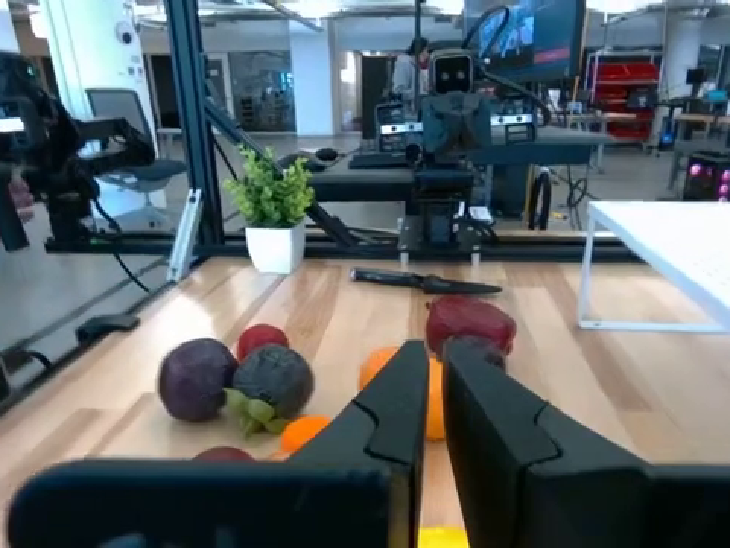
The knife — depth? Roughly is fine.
around 626 millimeters
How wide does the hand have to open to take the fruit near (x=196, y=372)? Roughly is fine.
around 49 millimeters
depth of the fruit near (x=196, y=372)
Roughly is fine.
around 374 millimeters
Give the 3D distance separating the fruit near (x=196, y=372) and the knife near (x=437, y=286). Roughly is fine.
around 331 millimeters
